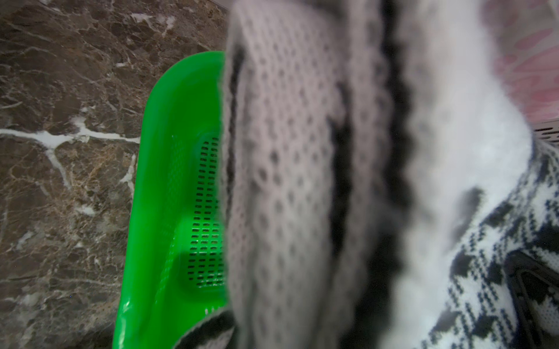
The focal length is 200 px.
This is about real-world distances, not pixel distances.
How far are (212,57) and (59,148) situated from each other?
0.552 ft

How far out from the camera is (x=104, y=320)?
0.639ft

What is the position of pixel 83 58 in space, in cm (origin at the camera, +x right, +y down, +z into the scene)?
(-18.8, -10.8, 19.4)

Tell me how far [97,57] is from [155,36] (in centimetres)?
6.2

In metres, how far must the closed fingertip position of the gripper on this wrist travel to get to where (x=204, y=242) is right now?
0.166

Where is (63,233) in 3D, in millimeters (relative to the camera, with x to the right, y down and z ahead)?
(-197, 53, 183)

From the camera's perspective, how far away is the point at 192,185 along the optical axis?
229 mm

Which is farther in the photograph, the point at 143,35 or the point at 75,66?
the point at 143,35

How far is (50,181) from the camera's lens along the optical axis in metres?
0.180

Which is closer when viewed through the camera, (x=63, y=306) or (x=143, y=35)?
(x=63, y=306)

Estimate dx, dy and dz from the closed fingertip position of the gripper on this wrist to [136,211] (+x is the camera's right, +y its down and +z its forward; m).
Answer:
(-0.088, -0.028, 0.030)

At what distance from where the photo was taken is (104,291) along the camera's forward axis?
196mm

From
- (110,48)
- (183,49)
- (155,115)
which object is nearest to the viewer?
(155,115)

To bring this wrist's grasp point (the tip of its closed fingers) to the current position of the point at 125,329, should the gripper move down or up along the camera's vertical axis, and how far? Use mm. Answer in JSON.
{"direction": "down", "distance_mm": 39}

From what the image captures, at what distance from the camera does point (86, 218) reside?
0.626 feet

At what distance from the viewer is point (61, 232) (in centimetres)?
18.3

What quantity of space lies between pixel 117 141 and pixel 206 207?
0.112 meters

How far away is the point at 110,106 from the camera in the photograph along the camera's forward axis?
20.2 centimetres

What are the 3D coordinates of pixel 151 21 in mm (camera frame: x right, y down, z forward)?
(-138, -162, 221)

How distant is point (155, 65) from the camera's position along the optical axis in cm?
22.2

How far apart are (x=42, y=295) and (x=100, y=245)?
5.4cm

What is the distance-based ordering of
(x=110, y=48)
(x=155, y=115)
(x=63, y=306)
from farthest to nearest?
(x=110, y=48) → (x=63, y=306) → (x=155, y=115)

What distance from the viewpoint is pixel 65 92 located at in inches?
7.36

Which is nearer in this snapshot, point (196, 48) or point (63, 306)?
point (63, 306)

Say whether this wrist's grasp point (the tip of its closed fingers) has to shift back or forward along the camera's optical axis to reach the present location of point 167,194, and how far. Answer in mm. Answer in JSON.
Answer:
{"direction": "forward", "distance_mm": 62}

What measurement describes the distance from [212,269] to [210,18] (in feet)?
0.974
